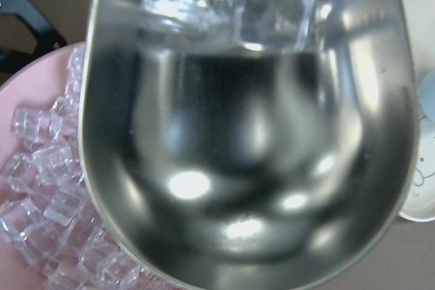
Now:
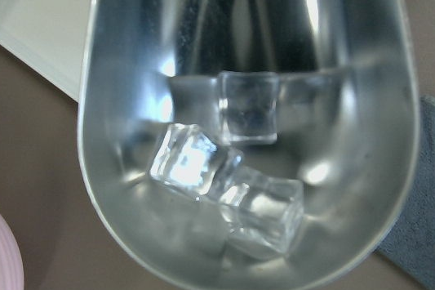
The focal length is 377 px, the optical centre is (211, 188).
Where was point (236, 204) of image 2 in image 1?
out of view
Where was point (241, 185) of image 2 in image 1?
out of view
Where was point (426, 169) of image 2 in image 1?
out of view
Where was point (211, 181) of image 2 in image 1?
out of view
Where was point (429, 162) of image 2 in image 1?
out of view
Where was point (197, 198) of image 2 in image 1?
out of view
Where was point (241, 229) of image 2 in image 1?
out of view
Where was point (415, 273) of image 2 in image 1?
out of view
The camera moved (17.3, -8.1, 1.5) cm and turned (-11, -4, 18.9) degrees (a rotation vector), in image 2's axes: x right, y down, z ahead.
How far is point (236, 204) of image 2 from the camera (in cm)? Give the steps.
Match in image 1: out of view, so can't triangulate
Estimated depth ≈ 17.2 cm
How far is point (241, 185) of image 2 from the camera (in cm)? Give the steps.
Match in image 1: out of view, so can't triangulate
Estimated depth ≈ 17.7 cm
